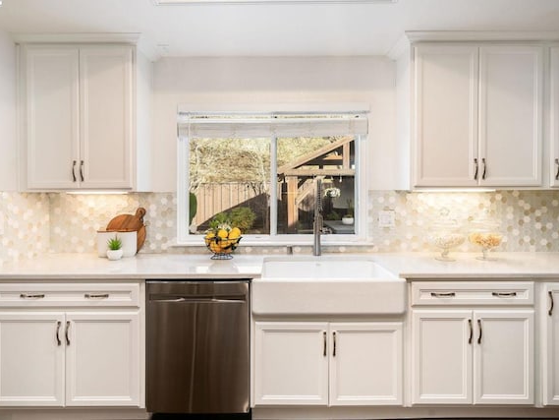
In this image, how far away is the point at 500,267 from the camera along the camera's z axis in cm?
240

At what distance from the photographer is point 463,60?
8.35 ft

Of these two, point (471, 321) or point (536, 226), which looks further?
point (536, 226)

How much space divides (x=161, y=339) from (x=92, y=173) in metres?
1.14

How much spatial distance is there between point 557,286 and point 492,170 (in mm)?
769

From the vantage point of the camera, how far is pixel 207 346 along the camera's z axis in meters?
2.23

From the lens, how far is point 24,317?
2.21m

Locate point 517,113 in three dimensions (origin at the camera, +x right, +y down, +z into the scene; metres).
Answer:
(1.49, -0.61, 2.55)

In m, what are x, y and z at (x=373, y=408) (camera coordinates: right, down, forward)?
(0.54, 1.15, 2.34)

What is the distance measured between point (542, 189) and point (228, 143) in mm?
2152

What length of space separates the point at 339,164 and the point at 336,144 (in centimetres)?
16

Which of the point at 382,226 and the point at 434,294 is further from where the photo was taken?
the point at 382,226

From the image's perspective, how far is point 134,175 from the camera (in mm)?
2591

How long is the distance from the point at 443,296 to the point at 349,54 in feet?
5.74

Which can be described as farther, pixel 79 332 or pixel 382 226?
pixel 382 226

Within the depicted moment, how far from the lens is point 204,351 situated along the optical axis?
2.23 metres

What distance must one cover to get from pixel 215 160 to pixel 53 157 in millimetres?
1073

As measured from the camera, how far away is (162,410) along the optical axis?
224 cm

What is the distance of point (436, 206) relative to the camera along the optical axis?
2.92m

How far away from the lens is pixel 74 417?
7.61ft

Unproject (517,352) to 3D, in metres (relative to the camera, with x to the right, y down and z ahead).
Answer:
(1.31, 0.79, 2.24)
